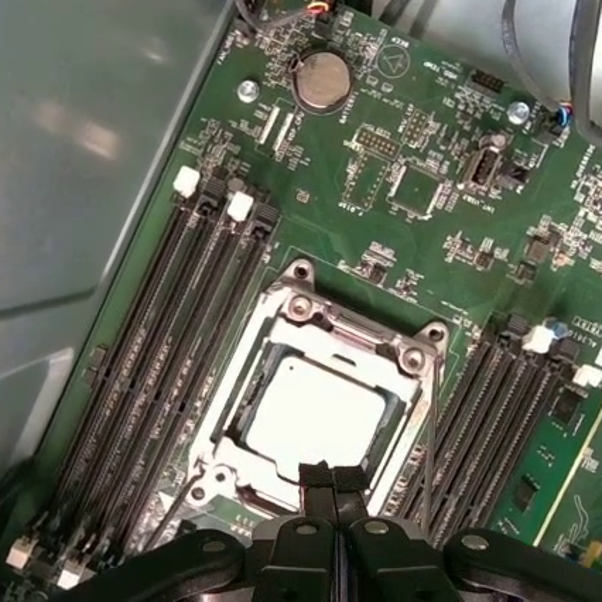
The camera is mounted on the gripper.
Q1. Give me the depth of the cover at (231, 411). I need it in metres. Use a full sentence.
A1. Along the camera's viewing axis, the cover at (231, 411) is 0.207 m out.

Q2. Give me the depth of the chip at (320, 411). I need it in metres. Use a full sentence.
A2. Along the camera's viewing axis, the chip at (320, 411) is 0.204 m out.

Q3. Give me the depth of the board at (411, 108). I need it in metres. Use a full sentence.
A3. Along the camera's viewing axis, the board at (411, 108) is 0.208 m out.

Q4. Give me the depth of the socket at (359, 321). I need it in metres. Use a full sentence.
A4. Along the camera's viewing axis, the socket at (359, 321) is 0.206 m out.

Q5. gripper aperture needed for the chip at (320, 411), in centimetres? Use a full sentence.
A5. The real-world width of the chip at (320, 411) is close to 4.4 cm.

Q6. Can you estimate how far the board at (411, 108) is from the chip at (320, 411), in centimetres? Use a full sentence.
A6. Measured in 3D, the distance from the chip at (320, 411) to the board at (411, 108) is 11.7 cm.

